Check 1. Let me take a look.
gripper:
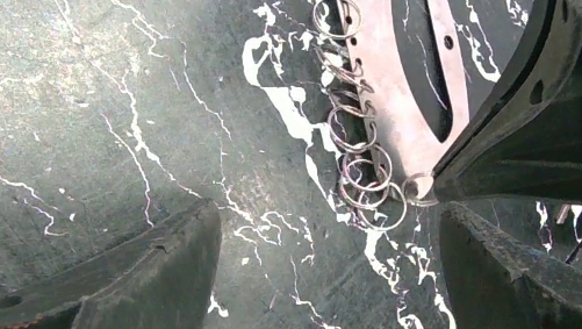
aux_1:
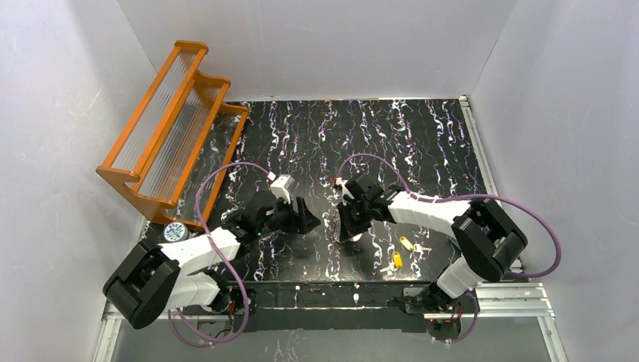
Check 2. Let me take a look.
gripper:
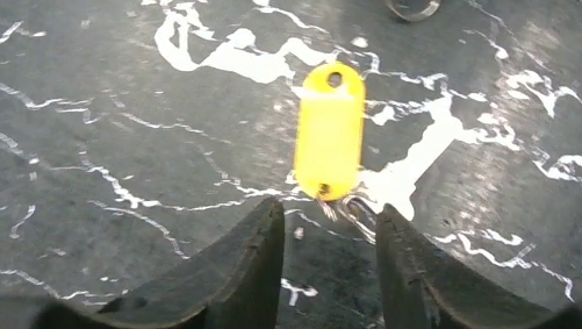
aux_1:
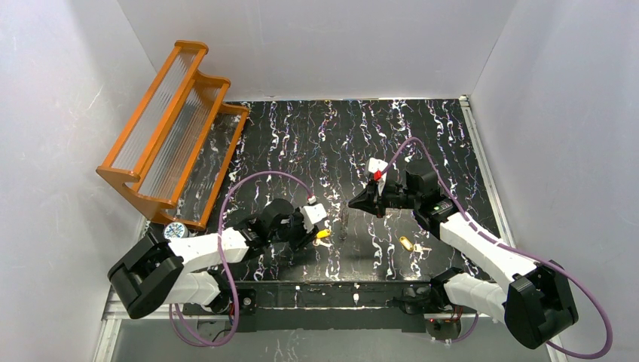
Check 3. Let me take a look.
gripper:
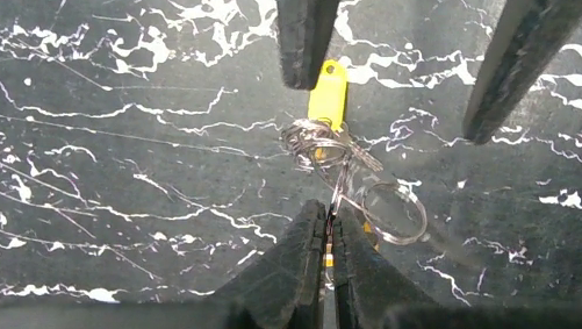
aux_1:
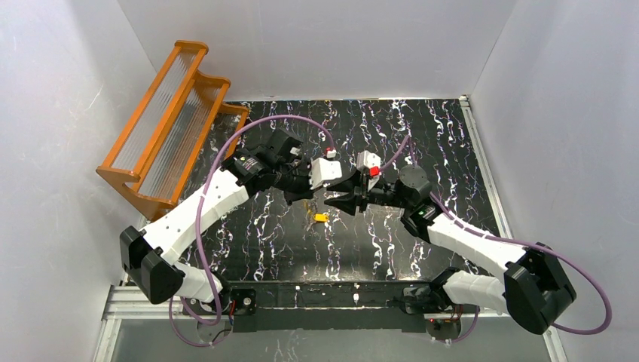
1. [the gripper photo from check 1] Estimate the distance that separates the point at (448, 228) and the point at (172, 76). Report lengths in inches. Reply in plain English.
A straight line from the point at (448, 228) to the point at (172, 76) would be 4.6 inches long.
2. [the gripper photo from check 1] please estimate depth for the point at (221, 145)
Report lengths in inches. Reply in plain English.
Measured from the camera, the point at (221, 145) is 7.9 inches away.
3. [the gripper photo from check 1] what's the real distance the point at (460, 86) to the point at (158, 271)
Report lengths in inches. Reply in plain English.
Straight-line distance, the point at (460, 86) to the point at (158, 271): 8.7 inches.
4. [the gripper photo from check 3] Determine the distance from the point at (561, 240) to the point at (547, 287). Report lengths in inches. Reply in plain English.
The distance separating the point at (561, 240) and the point at (547, 287) is roughly 1.4 inches.
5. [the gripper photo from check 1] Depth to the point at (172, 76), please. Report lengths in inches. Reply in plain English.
The camera's distance to the point at (172, 76) comes out to 7.5 inches.
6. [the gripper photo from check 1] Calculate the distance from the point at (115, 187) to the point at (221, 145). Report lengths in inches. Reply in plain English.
The 3D distance between the point at (115, 187) and the point at (221, 145) comes to 1.7 inches.
